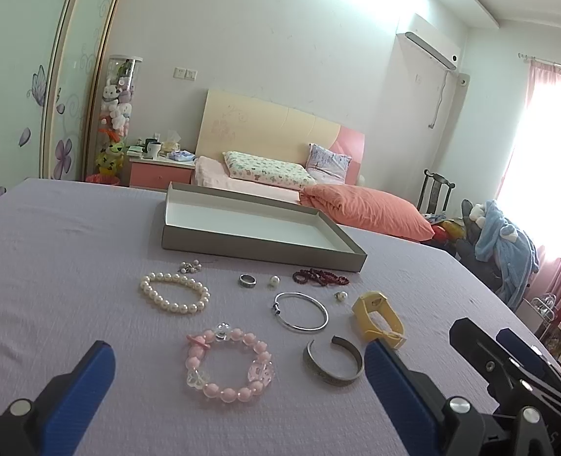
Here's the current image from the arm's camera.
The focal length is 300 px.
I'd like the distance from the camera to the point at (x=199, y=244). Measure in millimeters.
397 millimeters

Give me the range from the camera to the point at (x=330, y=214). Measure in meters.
1.605 meters

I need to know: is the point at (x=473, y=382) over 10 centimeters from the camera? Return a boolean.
true

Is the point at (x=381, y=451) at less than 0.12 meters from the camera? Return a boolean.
false

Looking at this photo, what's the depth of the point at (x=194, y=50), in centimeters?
199.7 centimeters

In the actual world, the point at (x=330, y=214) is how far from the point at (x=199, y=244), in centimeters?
127.0 centimeters

